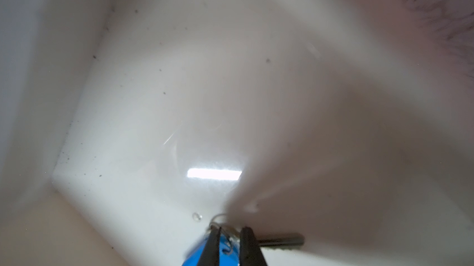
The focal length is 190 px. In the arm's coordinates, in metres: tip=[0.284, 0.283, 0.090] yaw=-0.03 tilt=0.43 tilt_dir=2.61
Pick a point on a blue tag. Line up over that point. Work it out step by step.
Blue tag: at (228, 265)
Where the gripper would land: (234, 235)
Gap right in the image ≈ -0.002 m
Gap up in the image ≈ -0.018 m
Image right, in the arm's axes = (cos(yaw), sin(yaw)) = (cos(-0.03), sin(-0.03)) = (1.000, -0.030)
Image up, in the arm's axes = (-sin(yaw), cos(yaw)) = (0.030, 1.000)
Move = gap right * image right + gap up * image up = -0.002 * (1.000, -0.030) + (-0.018) * (0.030, 1.000) = (-0.003, -0.018) m
Target = tip + move = (0.284, 0.283) + (-0.003, -0.018) = (0.281, 0.265) m
Length of the move = sqrt((-0.003)^2 + (-0.018)^2) = 0.018 m
Lined up already (within 0.02 m)? 0.018 < 0.02, so yes
